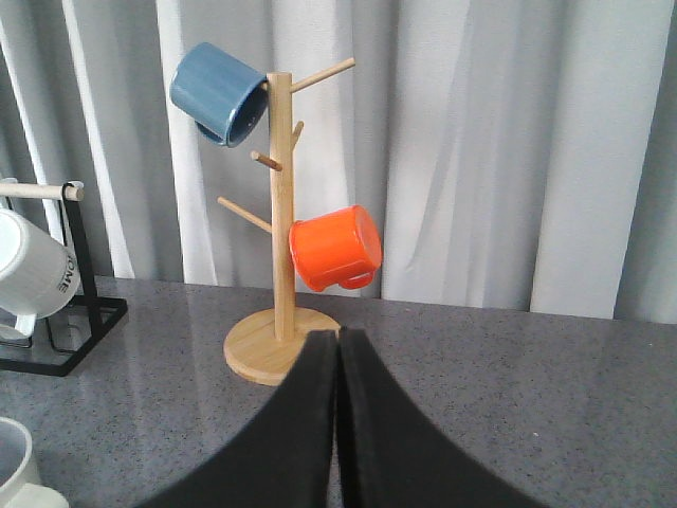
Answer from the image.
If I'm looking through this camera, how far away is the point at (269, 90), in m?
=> 0.468 m.
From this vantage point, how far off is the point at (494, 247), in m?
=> Close to 0.636 m.
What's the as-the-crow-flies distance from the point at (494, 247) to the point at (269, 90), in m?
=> I get 0.336 m.
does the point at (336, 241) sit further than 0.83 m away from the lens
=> No.
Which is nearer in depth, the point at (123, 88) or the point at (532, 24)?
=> The point at (532, 24) is the nearer one.
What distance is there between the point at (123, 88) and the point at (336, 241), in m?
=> They're about 0.355 m apart.
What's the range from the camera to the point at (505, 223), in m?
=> I'd estimate 0.628 m.
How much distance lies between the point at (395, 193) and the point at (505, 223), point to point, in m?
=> That's roughly 0.138 m.
